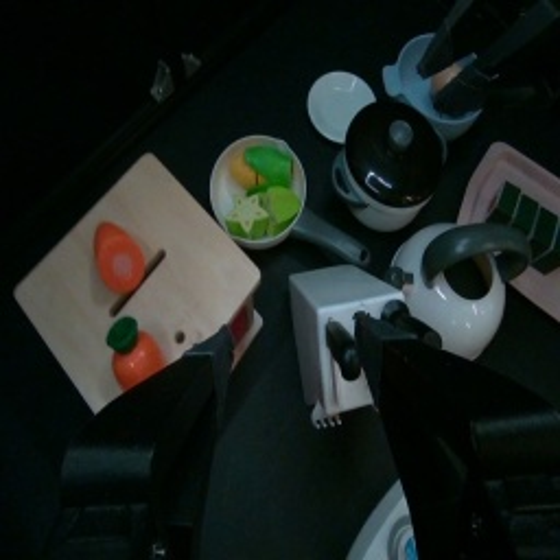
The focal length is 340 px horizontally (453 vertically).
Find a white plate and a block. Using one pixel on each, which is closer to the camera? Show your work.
White plate: pixel (340, 99), depth ~ 44.9 cm
Block: pixel (320, 329), depth ~ 24.0 cm
Depths: 24.0 < 44.9
Answer: block
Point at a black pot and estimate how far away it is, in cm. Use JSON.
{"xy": [397, 158], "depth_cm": 35.0}
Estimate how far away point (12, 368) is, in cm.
35.1
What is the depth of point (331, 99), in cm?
44.8
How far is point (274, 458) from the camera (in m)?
0.33
